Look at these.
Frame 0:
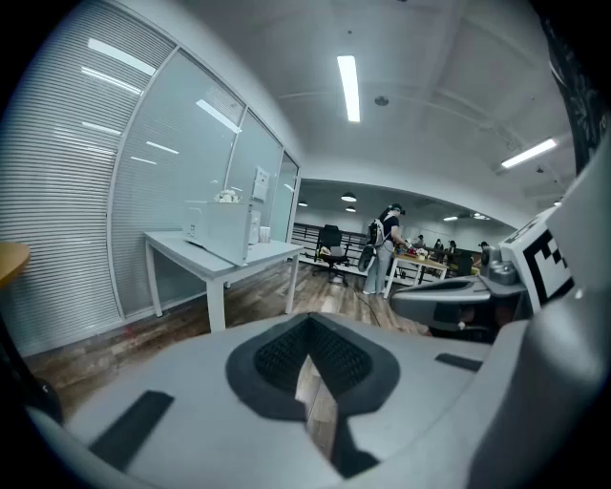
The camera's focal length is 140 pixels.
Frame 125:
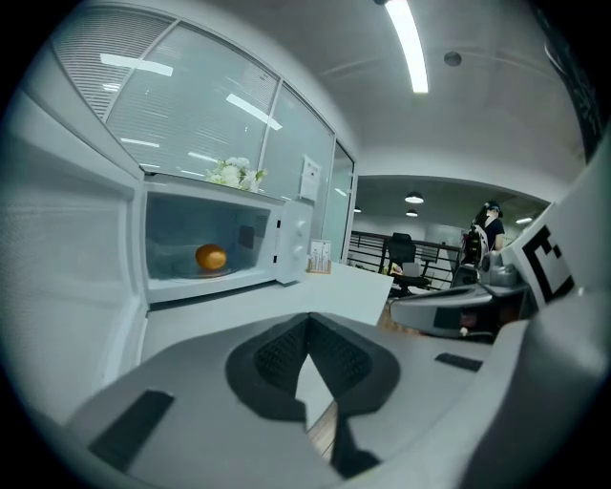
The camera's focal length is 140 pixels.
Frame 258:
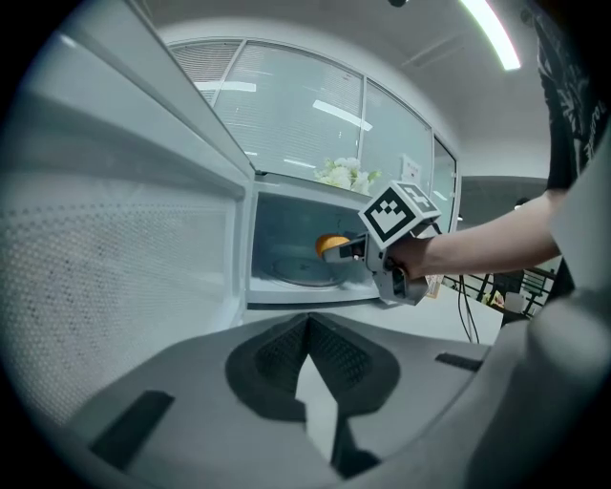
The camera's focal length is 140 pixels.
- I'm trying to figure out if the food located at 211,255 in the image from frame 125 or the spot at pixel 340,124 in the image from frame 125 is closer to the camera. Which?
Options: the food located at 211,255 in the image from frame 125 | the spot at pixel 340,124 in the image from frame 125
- the food located at 211,255 in the image from frame 125
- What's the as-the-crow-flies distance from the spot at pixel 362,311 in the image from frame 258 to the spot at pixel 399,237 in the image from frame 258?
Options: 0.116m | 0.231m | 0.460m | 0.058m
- 0.231m
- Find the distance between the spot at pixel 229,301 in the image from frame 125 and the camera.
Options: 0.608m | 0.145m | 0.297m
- 0.297m
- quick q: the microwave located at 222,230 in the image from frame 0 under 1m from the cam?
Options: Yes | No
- Yes
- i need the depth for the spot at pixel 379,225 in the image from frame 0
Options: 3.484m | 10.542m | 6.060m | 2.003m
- 2.003m
